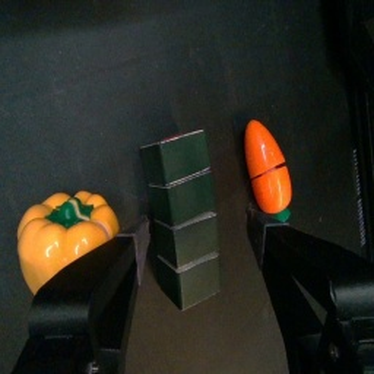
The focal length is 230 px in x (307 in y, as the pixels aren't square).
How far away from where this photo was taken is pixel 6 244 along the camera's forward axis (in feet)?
0.45

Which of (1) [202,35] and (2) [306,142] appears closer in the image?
(1) [202,35]

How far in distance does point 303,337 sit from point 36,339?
0.340ft

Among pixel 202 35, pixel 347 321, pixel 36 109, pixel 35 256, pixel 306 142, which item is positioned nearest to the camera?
pixel 347 321

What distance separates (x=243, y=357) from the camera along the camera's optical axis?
0.25 m

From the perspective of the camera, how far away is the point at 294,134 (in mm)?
280

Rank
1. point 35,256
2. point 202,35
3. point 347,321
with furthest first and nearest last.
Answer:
point 202,35, point 35,256, point 347,321

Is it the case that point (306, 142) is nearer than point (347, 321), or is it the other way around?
point (347, 321)

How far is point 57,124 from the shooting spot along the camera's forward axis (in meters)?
0.15

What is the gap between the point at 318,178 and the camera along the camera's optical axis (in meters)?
0.31

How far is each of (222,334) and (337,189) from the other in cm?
24.0

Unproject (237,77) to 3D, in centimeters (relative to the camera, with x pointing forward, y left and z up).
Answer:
(22.9, -5.0, 8.3)

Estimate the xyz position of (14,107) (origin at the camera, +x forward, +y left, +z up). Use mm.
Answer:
(138, 106, 37)

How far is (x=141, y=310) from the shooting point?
18.6cm

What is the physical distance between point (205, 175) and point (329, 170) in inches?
9.82

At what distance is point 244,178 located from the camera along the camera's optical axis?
240 mm

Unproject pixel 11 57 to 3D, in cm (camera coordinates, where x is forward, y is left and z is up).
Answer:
(13.7, 10.7, 5.9)

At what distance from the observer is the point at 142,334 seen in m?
0.19

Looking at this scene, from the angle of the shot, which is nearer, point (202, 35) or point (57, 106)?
point (57, 106)

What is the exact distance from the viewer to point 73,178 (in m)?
0.16

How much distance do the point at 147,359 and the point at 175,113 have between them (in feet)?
0.52

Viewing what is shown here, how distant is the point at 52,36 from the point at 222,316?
0.23 metres

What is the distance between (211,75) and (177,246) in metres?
0.12
